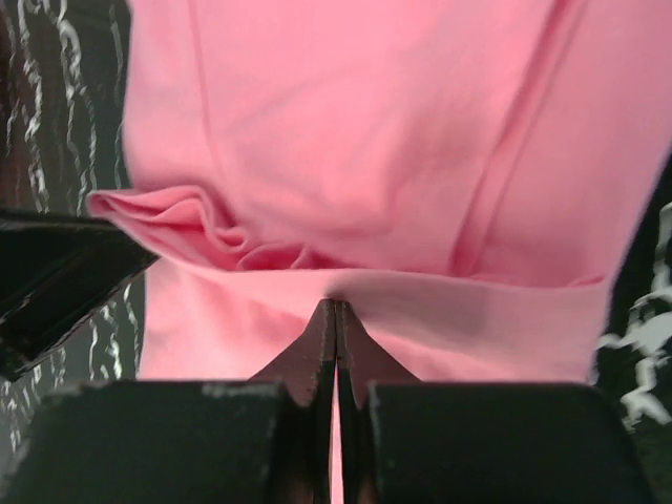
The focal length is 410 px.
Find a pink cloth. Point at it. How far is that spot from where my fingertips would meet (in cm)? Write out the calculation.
Where the fingertips would meet: pixel (335, 310), depth ≈ 14.9 cm
Pink cloth: pixel (442, 165), depth ≈ 14.7 cm
Ahead = object depth - fingertip depth = 14.7 - 14.9 = -0.2 cm
Right of the fingertips ≈ 3.8 cm
Down from the fingertips ≈ -5.2 cm
Total distance = √(ahead² + right² + down²) = √((-0.2)² + 3.8² + (-5.2)²) = 6.4 cm
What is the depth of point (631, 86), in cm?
12.1
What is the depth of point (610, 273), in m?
0.132
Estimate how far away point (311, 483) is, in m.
0.062
